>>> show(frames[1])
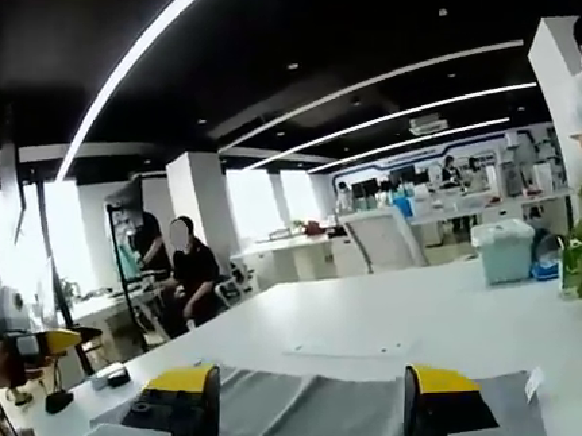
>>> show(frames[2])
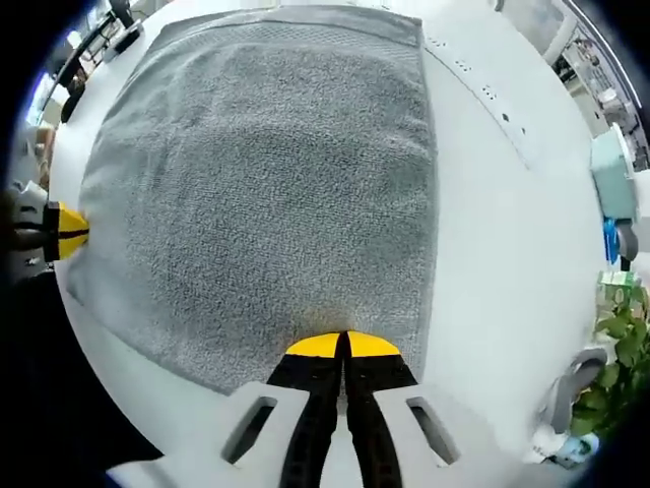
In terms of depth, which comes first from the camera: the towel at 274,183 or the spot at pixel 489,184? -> towel at 274,183
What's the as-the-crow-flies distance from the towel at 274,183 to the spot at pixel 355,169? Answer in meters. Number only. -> 0.05
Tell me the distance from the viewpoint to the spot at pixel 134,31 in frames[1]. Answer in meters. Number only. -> 1.80
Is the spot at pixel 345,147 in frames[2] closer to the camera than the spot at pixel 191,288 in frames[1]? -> Yes
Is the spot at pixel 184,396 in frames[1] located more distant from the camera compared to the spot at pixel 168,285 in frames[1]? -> No
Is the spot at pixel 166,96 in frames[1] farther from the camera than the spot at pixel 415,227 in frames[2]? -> Yes
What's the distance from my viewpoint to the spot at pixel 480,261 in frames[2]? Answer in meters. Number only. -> 0.13
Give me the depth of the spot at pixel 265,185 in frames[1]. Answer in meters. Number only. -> 5.98
